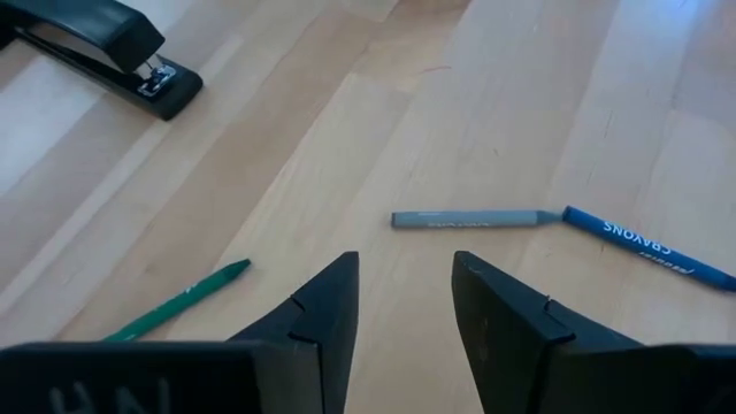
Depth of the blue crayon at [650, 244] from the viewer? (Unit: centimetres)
The blue crayon at [650, 244] sits about 18.5 centimetres away.
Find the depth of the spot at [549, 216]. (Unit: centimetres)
Somewhere near 19.6 centimetres.
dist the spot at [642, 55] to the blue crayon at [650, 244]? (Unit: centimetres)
Approximately 13.5 centimetres.
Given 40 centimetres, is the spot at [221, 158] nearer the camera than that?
yes
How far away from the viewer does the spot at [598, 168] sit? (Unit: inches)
Around 8.2 inches.
